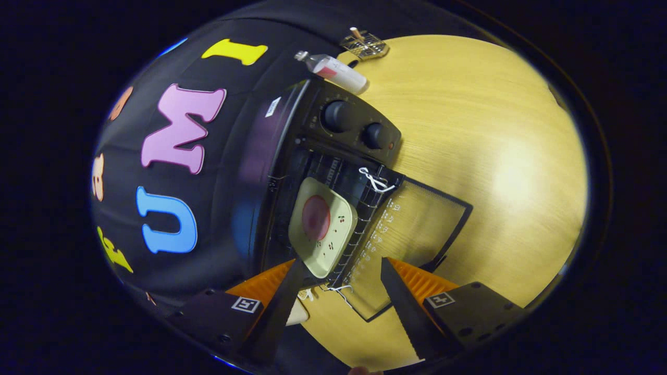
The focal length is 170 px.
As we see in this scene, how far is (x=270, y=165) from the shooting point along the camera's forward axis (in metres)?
0.142

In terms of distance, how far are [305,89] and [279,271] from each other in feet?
0.589

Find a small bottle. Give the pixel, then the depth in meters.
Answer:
(333,67), 0.254 meters

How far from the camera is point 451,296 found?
6.0cm

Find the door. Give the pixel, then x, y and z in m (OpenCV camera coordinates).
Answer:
(411, 234), at (0.109, 0.068, 0.230)

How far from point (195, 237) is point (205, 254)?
0.109 meters

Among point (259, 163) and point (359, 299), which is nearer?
point (259, 163)

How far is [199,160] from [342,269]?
0.591 meters

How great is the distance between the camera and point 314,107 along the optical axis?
137 mm

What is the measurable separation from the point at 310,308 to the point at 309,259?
0.924 ft

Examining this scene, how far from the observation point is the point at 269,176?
0.471 feet

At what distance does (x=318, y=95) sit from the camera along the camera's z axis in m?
0.133

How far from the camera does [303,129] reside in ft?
0.462

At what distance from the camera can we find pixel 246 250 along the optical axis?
185 millimetres

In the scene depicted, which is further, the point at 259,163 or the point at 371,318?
the point at 371,318

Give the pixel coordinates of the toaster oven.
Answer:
[313, 155]

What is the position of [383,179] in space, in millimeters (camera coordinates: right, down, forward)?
(60, -22, 220)

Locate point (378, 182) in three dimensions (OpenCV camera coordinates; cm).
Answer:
(5.1, -1.8, 21.3)

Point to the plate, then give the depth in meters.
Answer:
(322, 225), 0.264 meters

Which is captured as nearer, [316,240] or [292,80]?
[316,240]

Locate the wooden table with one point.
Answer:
(494, 155)

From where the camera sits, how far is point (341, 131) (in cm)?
16.2
